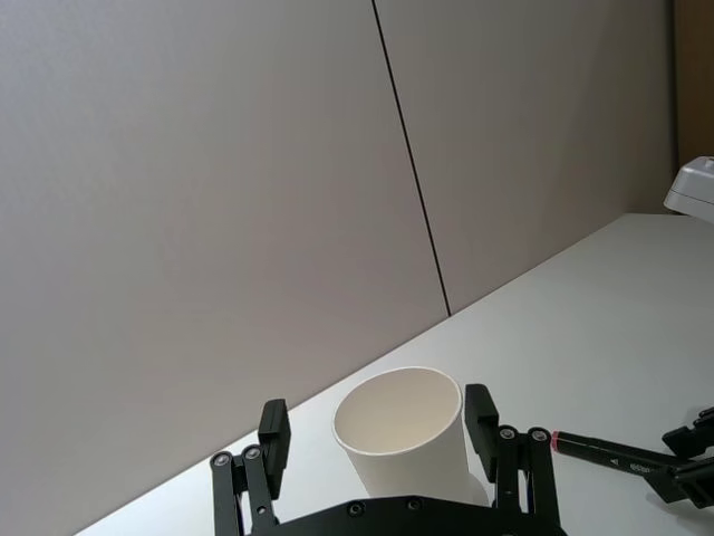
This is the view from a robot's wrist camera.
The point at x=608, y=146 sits 72.7 centimetres from the camera.
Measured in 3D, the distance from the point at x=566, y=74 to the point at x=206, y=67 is 51.7 centimetres.
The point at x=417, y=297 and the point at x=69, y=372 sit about 40.1 centimetres from each other.
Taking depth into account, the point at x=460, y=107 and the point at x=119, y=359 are 49.3 centimetres apart.
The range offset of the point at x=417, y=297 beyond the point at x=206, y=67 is 17.4 centimetres.
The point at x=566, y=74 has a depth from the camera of 64.9 centimetres.
